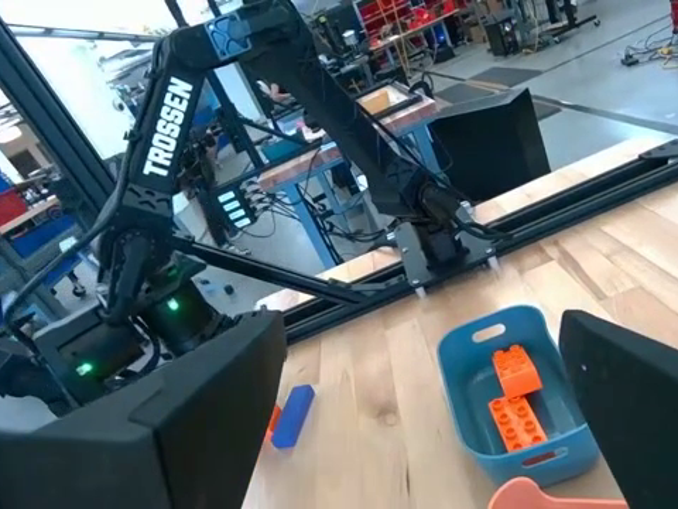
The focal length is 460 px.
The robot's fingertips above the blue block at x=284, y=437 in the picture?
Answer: Yes.
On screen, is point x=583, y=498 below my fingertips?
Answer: Yes.
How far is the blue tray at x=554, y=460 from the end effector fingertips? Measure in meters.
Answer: Roughly 0.261 meters.
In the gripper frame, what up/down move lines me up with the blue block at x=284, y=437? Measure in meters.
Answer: Move 0.303 meters down.
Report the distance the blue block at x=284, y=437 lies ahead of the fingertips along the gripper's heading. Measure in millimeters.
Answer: 287 millimeters more.
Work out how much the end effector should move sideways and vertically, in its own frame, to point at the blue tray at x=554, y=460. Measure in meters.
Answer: Go 0.106 meters right and 0.190 meters down.
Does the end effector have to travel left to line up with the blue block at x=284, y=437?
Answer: yes
